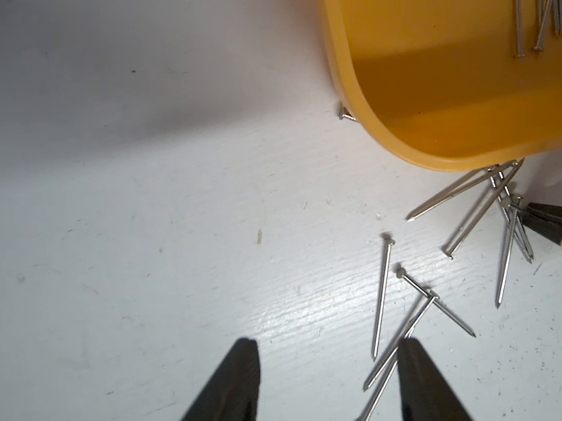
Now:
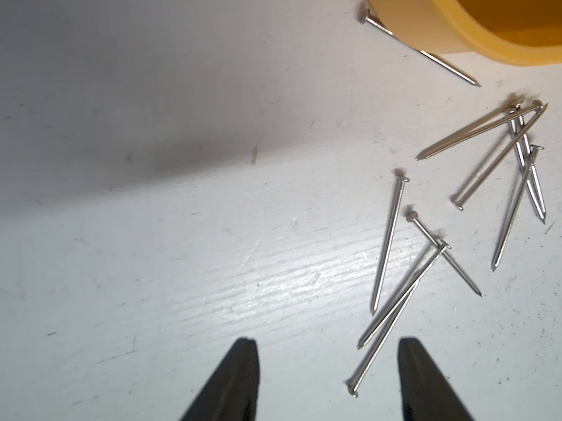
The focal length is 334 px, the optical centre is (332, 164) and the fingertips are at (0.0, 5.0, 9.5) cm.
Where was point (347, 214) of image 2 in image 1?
[342, 275]
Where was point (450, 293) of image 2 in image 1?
[445, 336]
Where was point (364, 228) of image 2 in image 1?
[359, 285]
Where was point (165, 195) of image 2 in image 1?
[190, 276]
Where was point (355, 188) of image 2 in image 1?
[348, 253]
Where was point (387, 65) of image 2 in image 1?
[366, 148]
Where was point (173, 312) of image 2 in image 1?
[203, 369]
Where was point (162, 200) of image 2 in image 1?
[187, 280]
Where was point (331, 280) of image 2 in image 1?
[334, 332]
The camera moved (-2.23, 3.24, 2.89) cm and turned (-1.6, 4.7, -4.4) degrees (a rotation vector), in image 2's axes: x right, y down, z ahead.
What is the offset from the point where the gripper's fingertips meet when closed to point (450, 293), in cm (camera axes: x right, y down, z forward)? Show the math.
Same point in image 1: (445, 336)
Lens distortion: small
With the camera's turn undone = (445, 336) rotated by (1.6, -4.7, 4.4) degrees = (401, 328)
Disparity in x = 401 − 450 = -49 px
Pixels from centre = 401 − 332 = 69 px
Depth = (focal length × move right − pixels from centre × move ahead) ÷ disparity = (334 × (-2.23) − 69 × 2.89) ÷ (-49) = (-744.82 − 199.41) ÷ (-49) = -944.23 ÷ (-49) = 19.3 cm
Right of the camera ≈ 6.9 cm
Down from the camera ≈ 7.0 cm
Offset = (right, down, depth) − fingertips = (6.9, 7.0, 19.3) − (0.0, 5.0, 9.5) = (6.9, 2.0, 9.8) cm
Would the fingertips close on that exact spot? no
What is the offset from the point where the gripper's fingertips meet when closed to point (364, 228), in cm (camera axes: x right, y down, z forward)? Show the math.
Same point in image 1: (359, 285)
Lens distortion: small, but non-square pixels can throw off triangulation
Depth by eye ≈ 17.5 cm
Right of the camera ≈ 1.7 cm
Down from the camera ≈ 3.1 cm
Offset = (right, down, depth) − fingertips = (1.7, 3.1, 17.5) − (0.0, 5.0, 9.5) = (1.7, -1.9, 8.0) cm
Would the fingertips close on that exact spot? no
